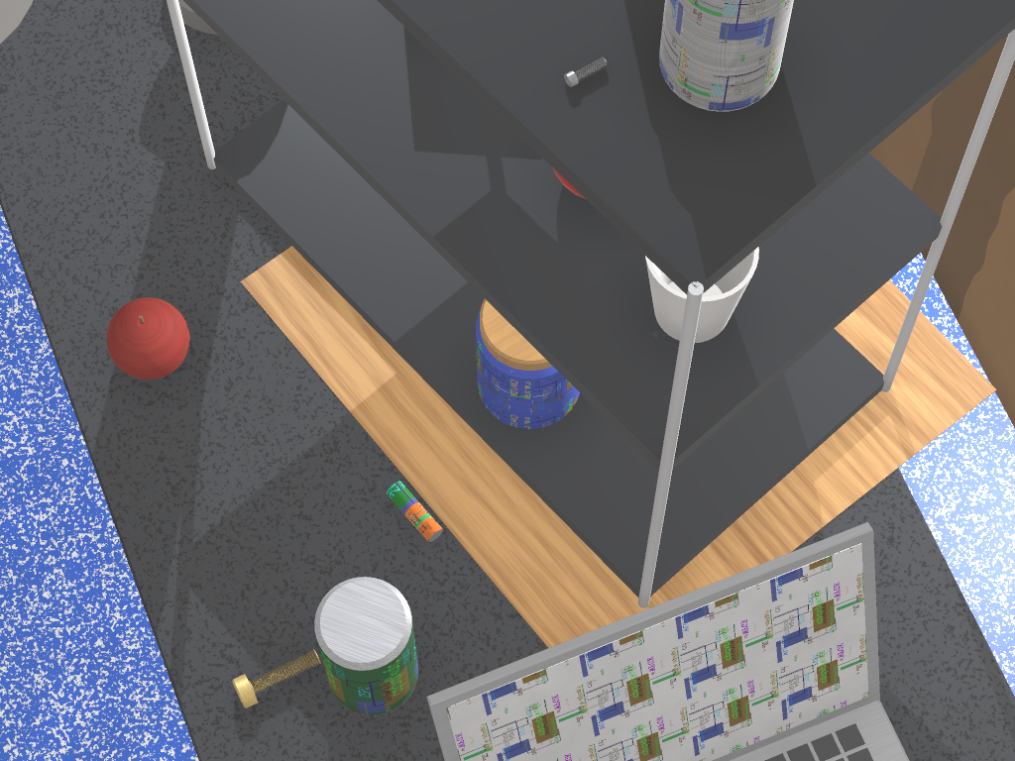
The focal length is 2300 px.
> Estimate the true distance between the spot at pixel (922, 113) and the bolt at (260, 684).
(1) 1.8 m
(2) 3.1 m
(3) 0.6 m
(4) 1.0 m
(4)
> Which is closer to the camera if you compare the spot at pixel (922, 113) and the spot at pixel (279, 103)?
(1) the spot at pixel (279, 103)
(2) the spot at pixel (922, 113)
(1)
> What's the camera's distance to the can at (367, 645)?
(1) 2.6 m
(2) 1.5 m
(2)
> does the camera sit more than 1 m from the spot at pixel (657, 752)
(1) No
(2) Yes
(2)
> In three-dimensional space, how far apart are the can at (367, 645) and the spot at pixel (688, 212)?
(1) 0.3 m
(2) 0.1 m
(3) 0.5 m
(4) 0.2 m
(3)
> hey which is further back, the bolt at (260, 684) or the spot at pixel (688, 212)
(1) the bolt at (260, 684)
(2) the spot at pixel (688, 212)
(1)
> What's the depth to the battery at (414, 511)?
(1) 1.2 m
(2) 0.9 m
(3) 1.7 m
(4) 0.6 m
(3)
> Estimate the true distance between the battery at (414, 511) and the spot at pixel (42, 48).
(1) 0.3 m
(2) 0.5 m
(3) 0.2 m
(2)
